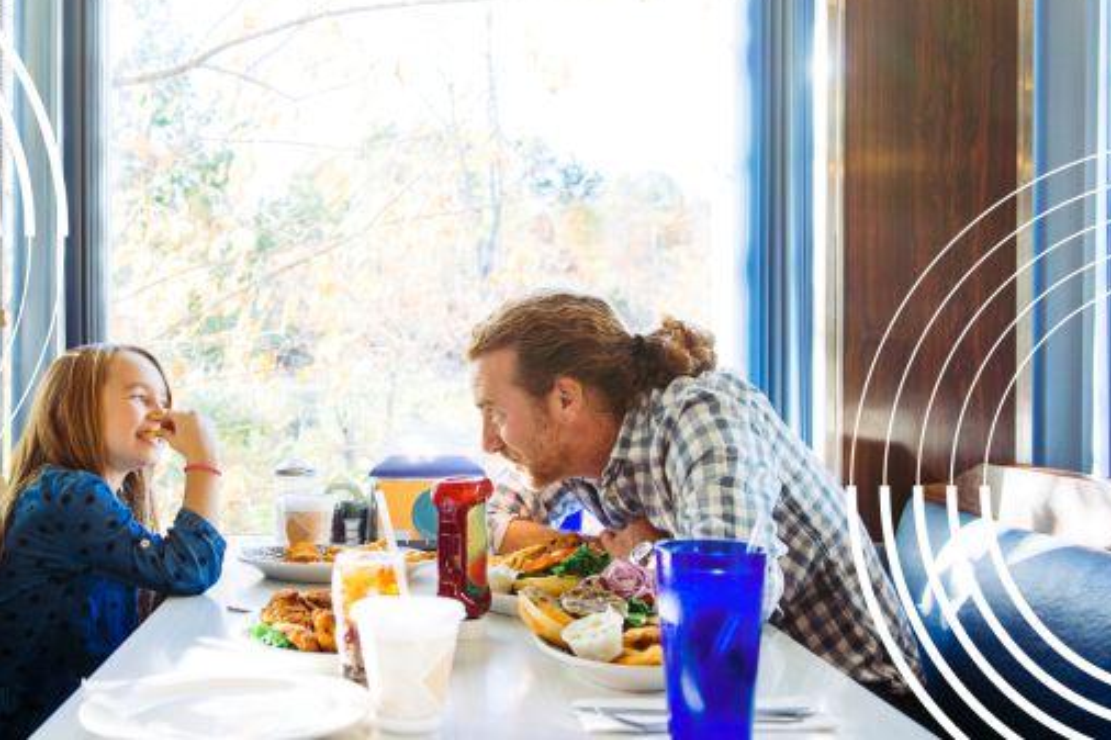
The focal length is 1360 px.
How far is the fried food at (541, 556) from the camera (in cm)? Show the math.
Opposite edges: (504, 565), (583, 540)
Real size: about 13.3 cm
Apparent size = sqrt((583 - 504)^2 + (565 - 540)^2) = 83 px
Depth = focal length * real size / apparent size = 1360 * 13.3 / 83 = 217.9 cm
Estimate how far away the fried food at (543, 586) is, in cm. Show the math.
Opposite edges: (514, 582), (577, 585)
Real size: about 9.1 cm
Apparent size = sqrt((577 - 514)^2 + (585 - 582)^2) = 63 px
Depth = focal length * real size / apparent size = 1360 * 9.1 / 63 = 196.4 cm
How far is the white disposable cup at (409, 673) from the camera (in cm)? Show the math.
Opposite edges: (408, 594), (408, 734)
Real size: about 13.9 cm
Apparent size = 734 - 594 = 140 px
Depth = focal length * real size / apparent size = 1360 * 13.9 / 140 = 135.0 cm
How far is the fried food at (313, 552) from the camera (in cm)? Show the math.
Opposite edges: (283, 552), (335, 554)
Real size: about 9.2 cm
Apparent size = sqrt((335 - 283)^2 + (554 - 552)^2) = 52 px
Depth = focal length * real size / apparent size = 1360 * 9.2 / 52 = 240.6 cm
